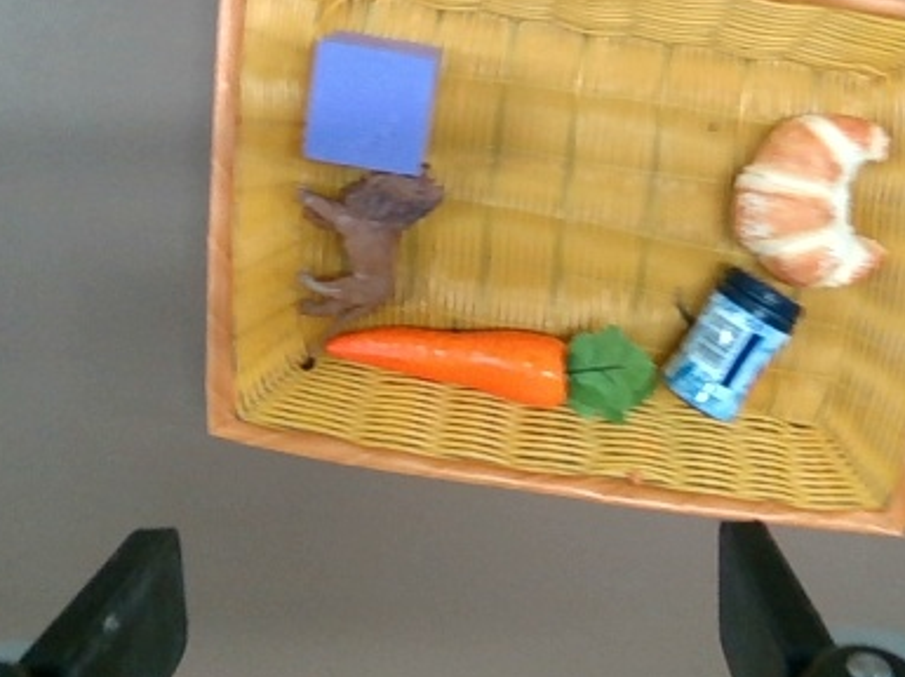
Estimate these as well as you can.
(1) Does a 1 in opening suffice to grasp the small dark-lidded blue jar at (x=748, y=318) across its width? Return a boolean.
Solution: False
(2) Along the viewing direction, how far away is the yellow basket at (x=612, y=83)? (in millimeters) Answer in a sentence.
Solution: Seen from the camera, the yellow basket at (x=612, y=83) lies at a depth of 514 mm.
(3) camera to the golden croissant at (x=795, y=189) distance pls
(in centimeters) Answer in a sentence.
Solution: The camera sees the golden croissant at (x=795, y=189) at a depth of 47.8 cm.
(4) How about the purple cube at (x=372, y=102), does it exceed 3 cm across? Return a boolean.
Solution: True
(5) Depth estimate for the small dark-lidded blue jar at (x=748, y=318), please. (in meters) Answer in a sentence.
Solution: The small dark-lidded blue jar at (x=748, y=318) is at a depth of 0.491 m.
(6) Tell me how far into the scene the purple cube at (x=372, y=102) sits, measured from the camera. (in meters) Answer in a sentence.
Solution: Along the camera's viewing axis, the purple cube at (x=372, y=102) is 0.456 m out.
